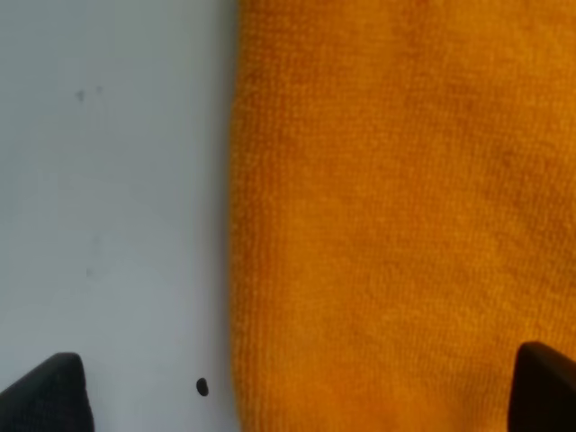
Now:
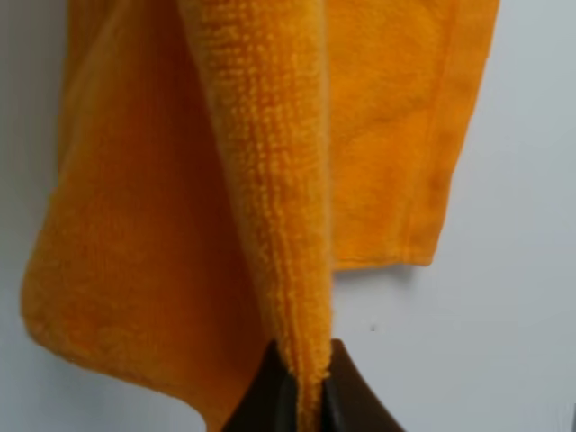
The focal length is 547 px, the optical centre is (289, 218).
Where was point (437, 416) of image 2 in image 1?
out of view
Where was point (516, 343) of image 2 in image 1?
out of view
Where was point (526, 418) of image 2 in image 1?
out of view
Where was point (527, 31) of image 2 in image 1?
out of view
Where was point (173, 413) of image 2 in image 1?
out of view
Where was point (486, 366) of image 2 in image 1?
out of view
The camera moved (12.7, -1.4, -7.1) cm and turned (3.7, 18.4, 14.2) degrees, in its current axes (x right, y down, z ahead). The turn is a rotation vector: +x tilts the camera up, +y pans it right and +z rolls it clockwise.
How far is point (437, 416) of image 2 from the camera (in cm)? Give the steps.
Match in image 1: out of view, so can't triangulate
Depth by eye ≈ 37.8 cm
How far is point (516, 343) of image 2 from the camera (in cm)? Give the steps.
Match in image 1: out of view, so can't triangulate
Depth by eye ≈ 38.8 cm
